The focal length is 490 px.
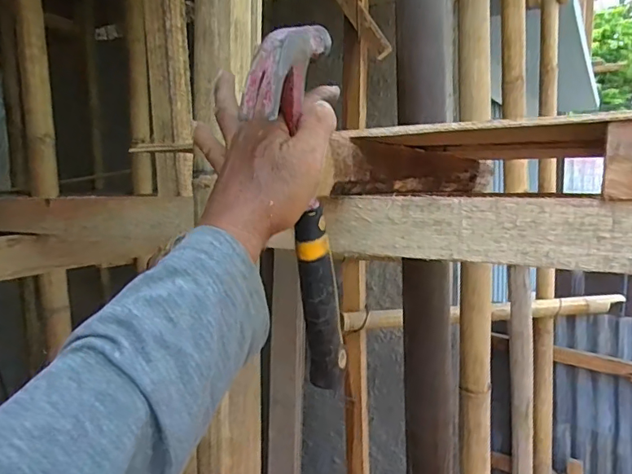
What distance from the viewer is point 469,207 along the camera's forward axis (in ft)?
1.385

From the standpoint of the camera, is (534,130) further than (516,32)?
No

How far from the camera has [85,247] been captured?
0.916m

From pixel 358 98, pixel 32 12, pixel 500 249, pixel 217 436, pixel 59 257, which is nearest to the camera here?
pixel 500 249

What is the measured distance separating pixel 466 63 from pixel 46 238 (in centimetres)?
97.8

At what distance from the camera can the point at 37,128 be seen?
147.3 centimetres

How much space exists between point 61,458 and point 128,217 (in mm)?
509

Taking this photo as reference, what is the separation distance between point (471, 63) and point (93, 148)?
2027 mm

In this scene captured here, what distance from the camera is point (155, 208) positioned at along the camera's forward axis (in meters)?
0.686

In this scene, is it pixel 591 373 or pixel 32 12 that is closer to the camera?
pixel 32 12

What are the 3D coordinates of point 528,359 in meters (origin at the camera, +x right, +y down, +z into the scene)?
(0.680, 0.390, 1.562)

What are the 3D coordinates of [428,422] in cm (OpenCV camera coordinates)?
(20.6, 33.6, 89.7)

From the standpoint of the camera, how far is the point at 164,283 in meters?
0.269

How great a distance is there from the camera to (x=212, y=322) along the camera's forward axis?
0.267m

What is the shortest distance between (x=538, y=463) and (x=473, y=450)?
1.009 metres

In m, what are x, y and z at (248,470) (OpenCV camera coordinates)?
(-0.072, 0.251, 0.537)

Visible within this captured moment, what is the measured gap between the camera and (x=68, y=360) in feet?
0.790

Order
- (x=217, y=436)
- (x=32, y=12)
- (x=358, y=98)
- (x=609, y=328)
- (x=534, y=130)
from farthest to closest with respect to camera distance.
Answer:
(x=609, y=328) > (x=358, y=98) > (x=32, y=12) > (x=534, y=130) > (x=217, y=436)

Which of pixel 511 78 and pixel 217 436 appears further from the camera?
pixel 511 78

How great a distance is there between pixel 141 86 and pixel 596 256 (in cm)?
169.1

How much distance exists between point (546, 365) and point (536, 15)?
1438 mm

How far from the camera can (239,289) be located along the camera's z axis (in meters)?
0.285

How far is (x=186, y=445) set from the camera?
10.12 inches
